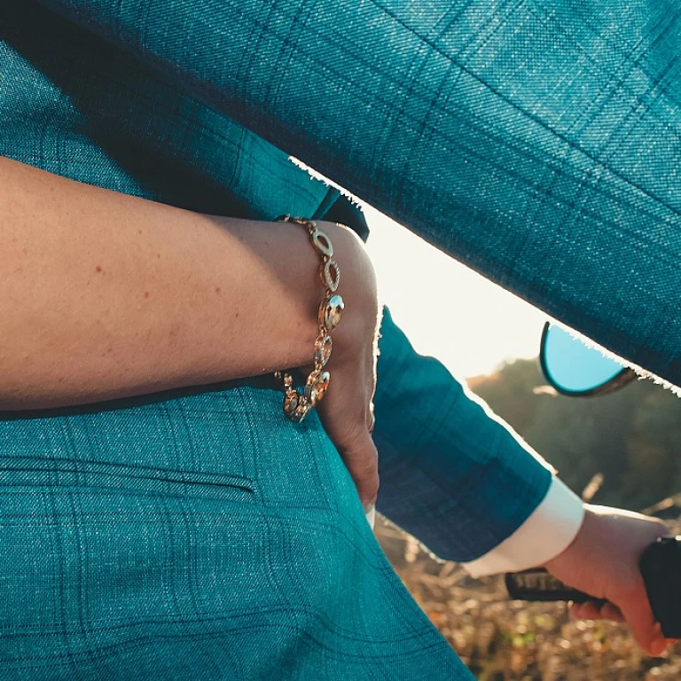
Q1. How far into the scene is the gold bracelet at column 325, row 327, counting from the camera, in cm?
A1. Approximately 51.5 centimeters.

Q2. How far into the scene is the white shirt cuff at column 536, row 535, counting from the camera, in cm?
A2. Approximately 81.0 centimeters.

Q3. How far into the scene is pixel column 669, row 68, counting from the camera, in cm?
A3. Approximately 40.8 centimeters.

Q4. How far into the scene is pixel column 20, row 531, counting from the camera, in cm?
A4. Approximately 47.9 centimeters.

